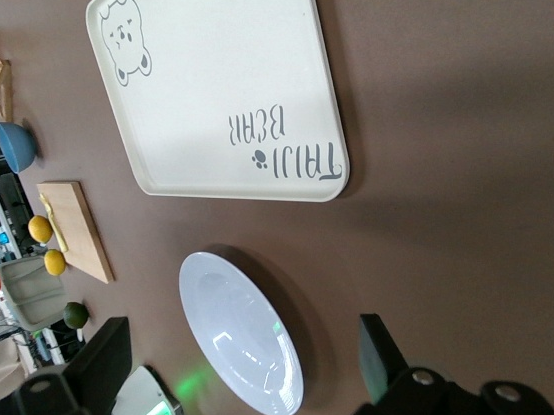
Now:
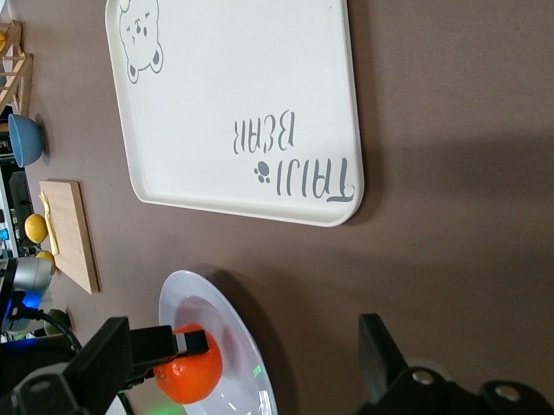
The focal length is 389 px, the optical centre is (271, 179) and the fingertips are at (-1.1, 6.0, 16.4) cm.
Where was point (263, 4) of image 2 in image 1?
[242, 11]
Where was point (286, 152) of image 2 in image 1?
[279, 141]
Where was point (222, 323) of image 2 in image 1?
[240, 292]
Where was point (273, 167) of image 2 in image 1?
[269, 154]
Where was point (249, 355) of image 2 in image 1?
[267, 315]
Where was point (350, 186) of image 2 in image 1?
[338, 165]
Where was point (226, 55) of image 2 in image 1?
[213, 58]
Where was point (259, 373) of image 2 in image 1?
[278, 329]
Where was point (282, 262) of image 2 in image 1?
[287, 234]
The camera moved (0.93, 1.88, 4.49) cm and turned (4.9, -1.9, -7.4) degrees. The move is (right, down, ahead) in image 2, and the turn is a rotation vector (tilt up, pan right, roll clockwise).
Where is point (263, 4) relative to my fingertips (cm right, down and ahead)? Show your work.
Match in image 1: (242, 11)
Lens distortion: small
With the camera's turn undone = (242, 11) rotated by (-4.9, 1.9, 7.4) degrees = (275, 48)
Parallax in y = 48 − 4 = 44 px
Pixels from centre = 48 − 179 = -131 px
Depth = (focal length × move down − pixels from centre × move ahead) / parallax = (389 × 1.88 − (-131) × 4.49) / 44 = (731.32 − (-588.19)) / 44 = 1319.51 / 44 = 30.0 cm
Right of the camera = (x − centre x) × depth / focal length = (263 − 271) × 30.0 / 389 = -0.6 cm
Down from the camera = (y − centre y) × depth / focal length = (4 − 179) × 30.0 / 389 = -13.5 cm
Offset = (right, down, depth) − fingertips = (-0.6, -13.5, 30.0) − (-1.1, 6.0, 16.4) = (0.5, -19.5, 13.6) cm
Between the fingers? no
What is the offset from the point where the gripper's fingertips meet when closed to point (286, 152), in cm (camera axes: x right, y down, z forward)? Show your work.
Match in image 1: (279, 141)
Lens distortion: small
With the camera's turn undone = (279, 141) rotated by (-4.9, 1.9, 7.4) degrees = (294, 176)
Parallax in y = 176 − 152 = 24 px
Pixels from centre = 176 − 179 = -3 px
Depth = (focal length × move down − pixels from centre × move ahead) / parallax = (389 × 1.88 − (-3) × 4.49) / 24 = (731.32 − (-13.47)) / 24 = 744.79 / 24 = 31.0 cm
Right of the camera = (x − centre x) × depth / focal length = (286 − 271) × 31.0 / 389 = 1.2 cm
Down from the camera = (y − centre y) × depth / focal length = (152 − 179) × 31.0 / 389 = -2.2 cm
Offset = (right, down, depth) − fingertips = (1.2, -2.2, 31.0) − (-1.1, 6.0, 16.4) = (2.3, -8.2, 14.6) cm
Between the fingers? no
